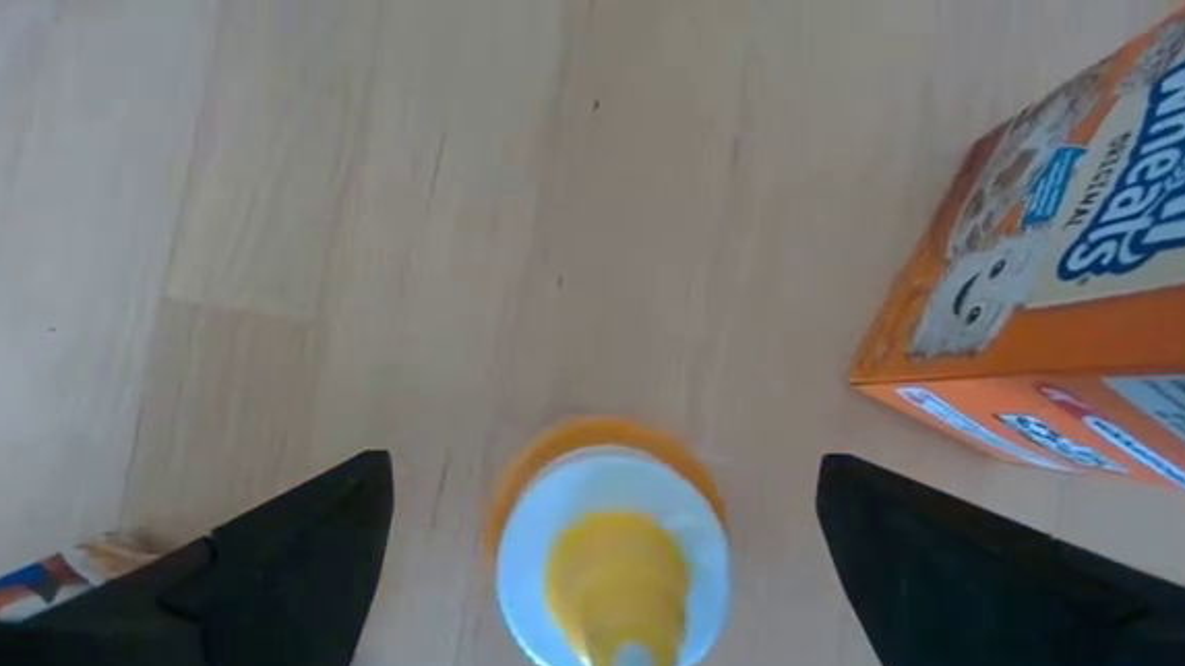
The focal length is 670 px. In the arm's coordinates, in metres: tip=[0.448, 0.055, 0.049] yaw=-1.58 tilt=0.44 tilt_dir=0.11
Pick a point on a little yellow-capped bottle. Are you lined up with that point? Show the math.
Little yellow-capped bottle: at (613, 557)
Going straight down, the gripper lands at: (614, 482)
Offset right in the image ~ -0.002 m
Offset up in the image ~ -0.005 m
Image right, in the arm's axes = (cos(yaw), sin(yaw)) = (cos(-1.58), sin(-1.58)) = (-0.009, -1.000)
Image up, in the arm's axes = (-sin(yaw), cos(yaw)) = (1.000, -0.009)
Move = offset right * image right + offset up * image up = -0.002 * (-0.009, -1.000) + (-0.005) * (1.000, -0.009) = (-0.005, 0.002) m
Target = tip + move = (0.448, 0.055) + (-0.005, 0.002) = (0.443, 0.057) m
Length of the move = sqrt((-0.005)**2 + 0.002**2) = 0.005 m
Lined up (within 0.02 m)? 0.005 < 0.02, so yes
